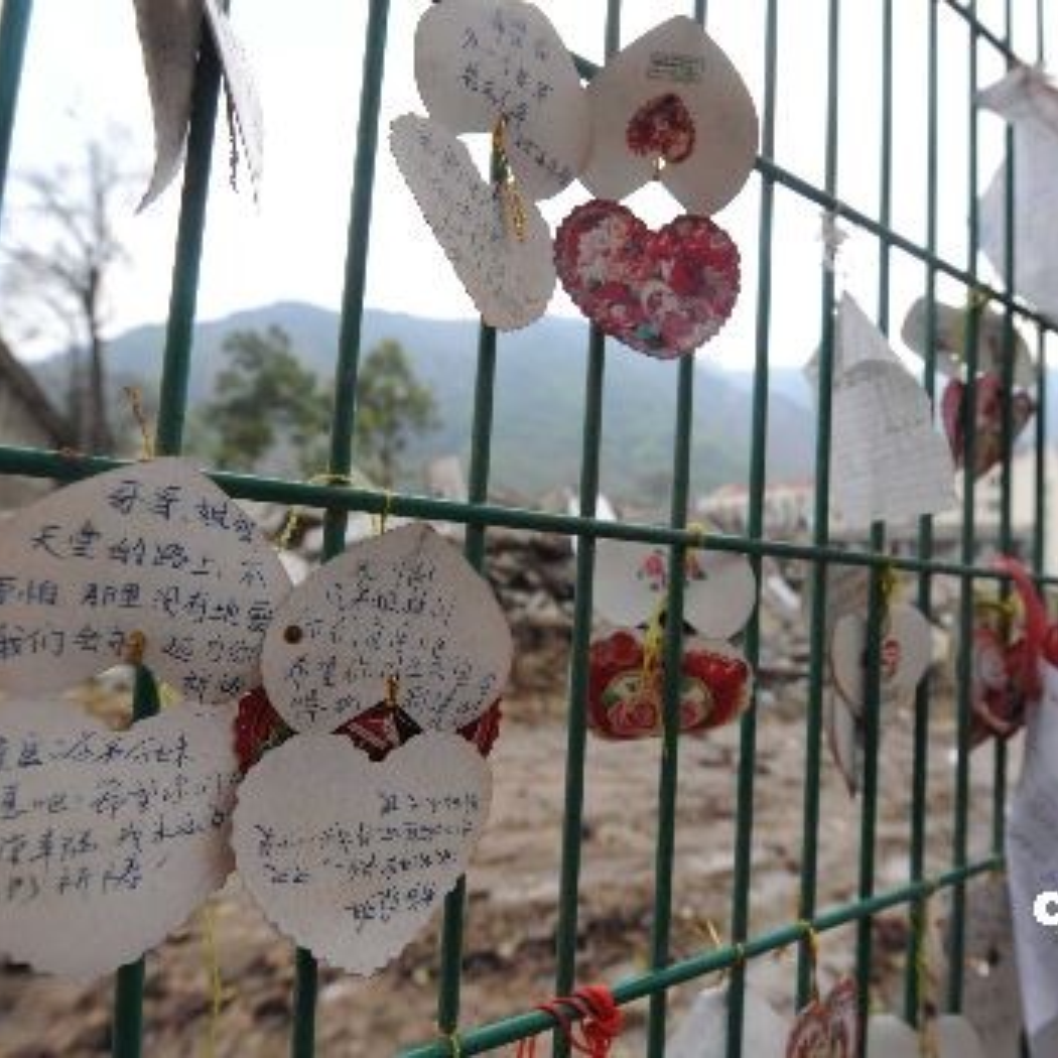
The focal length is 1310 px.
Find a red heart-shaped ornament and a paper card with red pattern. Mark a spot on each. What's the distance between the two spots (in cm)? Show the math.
Red heart-shaped ornament: at (648, 276), depth: about 59.9 cm
Paper card with red pattern: at (672, 119), depth: about 60.2 cm
Gap across the image: about 7.4 cm
Depth gap = 60.2 - 59.9 = 0.3 cm
Total distance = sqrt(gap across the image^2 + depth gap^2) = sqrt(7.4^2 + 0.3^2) = 7.4 cm
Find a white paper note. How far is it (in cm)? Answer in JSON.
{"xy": [125, 584], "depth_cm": 42.4}
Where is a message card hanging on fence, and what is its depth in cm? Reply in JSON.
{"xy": [74, 829], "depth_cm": 41.3}
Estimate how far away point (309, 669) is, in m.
0.465
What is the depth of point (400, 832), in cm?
48.7
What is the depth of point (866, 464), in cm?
78.3
